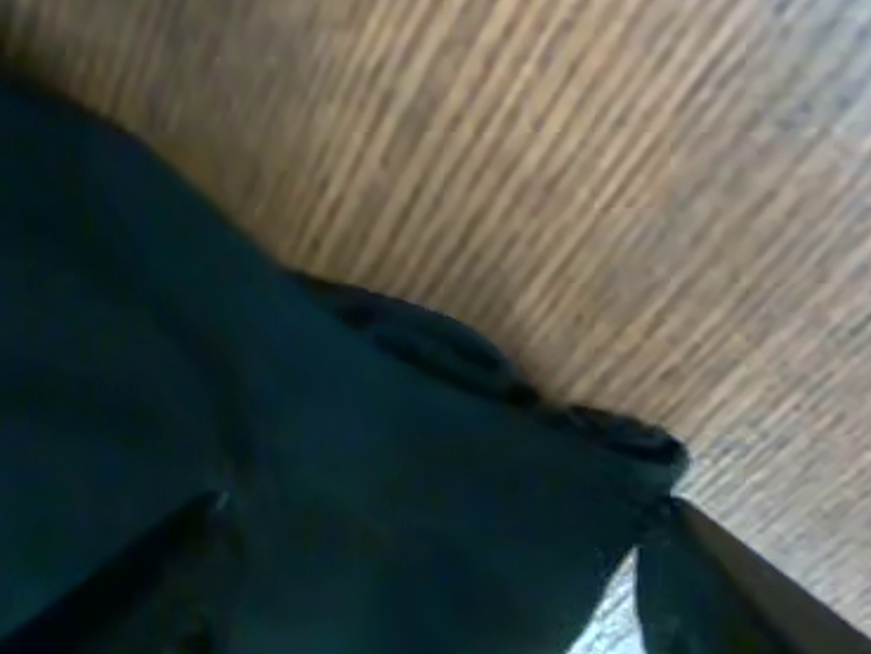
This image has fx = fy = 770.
the dark fabric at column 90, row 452 L/R of the gripper	left
lens-to-dark fabric distance (m)	0.115
